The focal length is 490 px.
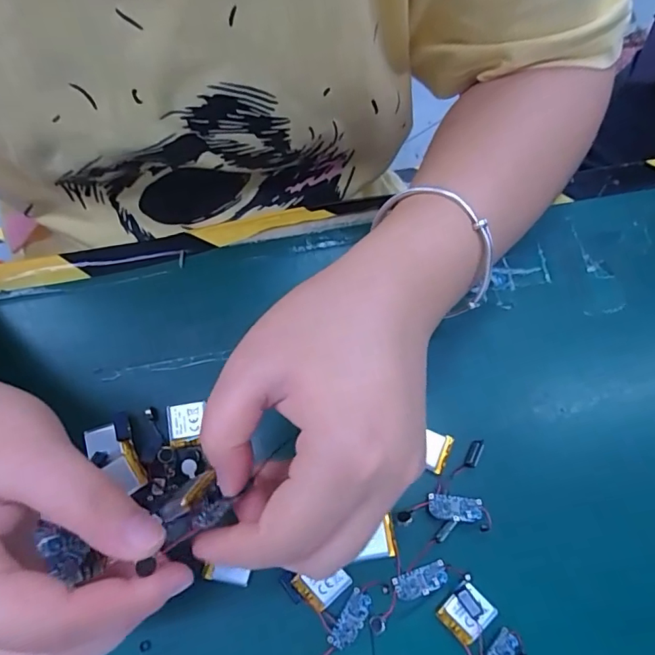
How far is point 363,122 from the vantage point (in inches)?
11.33

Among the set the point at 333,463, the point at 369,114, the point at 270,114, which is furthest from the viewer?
the point at 369,114

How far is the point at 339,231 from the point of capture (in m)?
0.31

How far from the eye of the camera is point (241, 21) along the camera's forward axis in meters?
0.22

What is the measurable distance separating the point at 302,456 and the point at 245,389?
33mm

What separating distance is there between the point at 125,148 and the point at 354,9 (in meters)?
0.14

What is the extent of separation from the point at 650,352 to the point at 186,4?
11.98 inches

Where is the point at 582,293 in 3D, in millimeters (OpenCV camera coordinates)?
(154, -21, 299)

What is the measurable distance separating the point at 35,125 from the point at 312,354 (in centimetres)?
19.2

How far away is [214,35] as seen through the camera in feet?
0.72

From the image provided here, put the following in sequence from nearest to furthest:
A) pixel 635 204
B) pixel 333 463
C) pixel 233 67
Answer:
pixel 333 463 → pixel 233 67 → pixel 635 204

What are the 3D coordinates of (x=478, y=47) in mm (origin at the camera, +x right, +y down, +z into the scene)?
(78, -145, 255)

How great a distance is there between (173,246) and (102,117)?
0.08 m

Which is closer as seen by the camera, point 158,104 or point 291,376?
point 291,376

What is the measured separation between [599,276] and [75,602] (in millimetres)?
309

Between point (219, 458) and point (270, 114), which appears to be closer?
point (219, 458)

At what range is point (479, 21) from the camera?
0.24 meters

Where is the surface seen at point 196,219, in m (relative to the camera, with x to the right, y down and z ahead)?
(-0.093, -0.076, 0.348)

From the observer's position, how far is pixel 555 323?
29.5 cm

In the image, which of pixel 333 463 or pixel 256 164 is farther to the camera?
pixel 256 164

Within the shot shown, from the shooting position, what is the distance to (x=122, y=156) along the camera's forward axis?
27.3 centimetres

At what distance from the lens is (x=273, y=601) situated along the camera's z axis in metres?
0.25

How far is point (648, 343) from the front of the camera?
292mm
